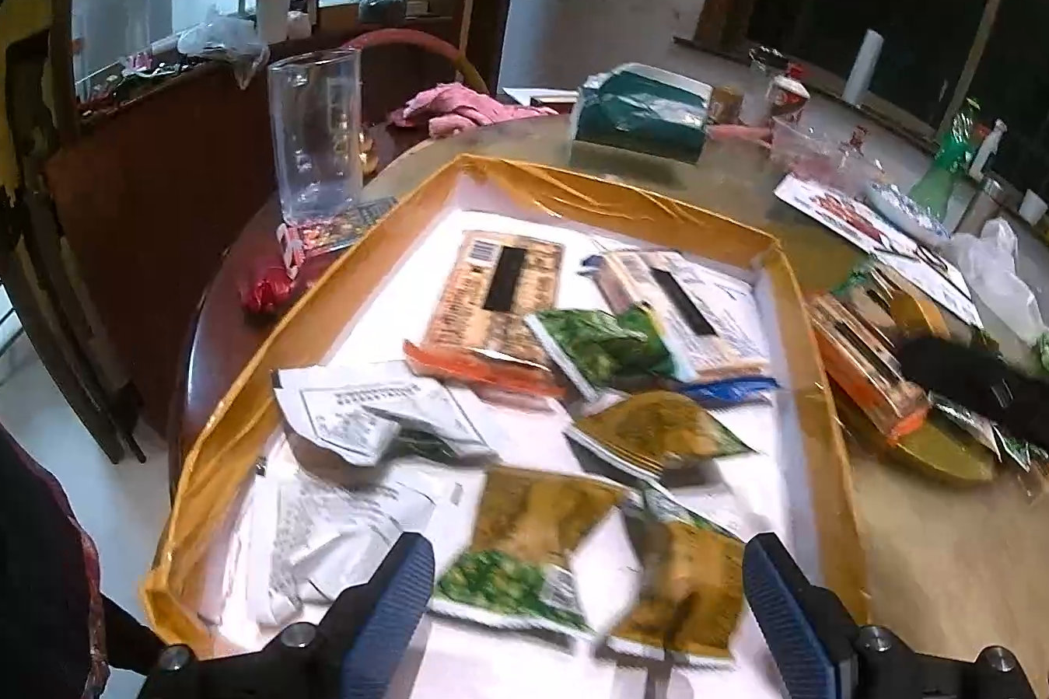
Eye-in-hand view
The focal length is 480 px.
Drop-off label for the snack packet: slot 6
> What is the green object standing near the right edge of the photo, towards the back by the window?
A green bottle
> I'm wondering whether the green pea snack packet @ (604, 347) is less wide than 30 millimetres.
no
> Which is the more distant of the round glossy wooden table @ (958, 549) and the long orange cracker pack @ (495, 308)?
the round glossy wooden table
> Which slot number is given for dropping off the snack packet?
The snack packet should go in slot 6.
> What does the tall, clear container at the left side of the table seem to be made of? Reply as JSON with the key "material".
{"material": "clear plastic or glass"}
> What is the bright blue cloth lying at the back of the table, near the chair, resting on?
The cloth is pink, not blue; it's by the table's edge.
